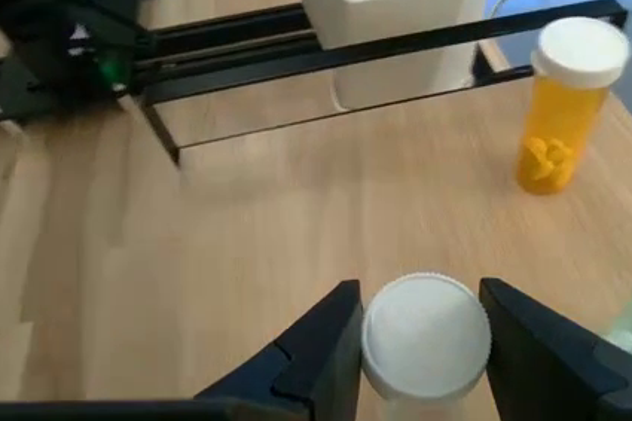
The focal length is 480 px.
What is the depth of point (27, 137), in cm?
42.8
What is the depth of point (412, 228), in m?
0.180
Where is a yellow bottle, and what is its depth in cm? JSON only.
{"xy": [582, 54], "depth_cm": 14.3}
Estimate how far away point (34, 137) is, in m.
0.427
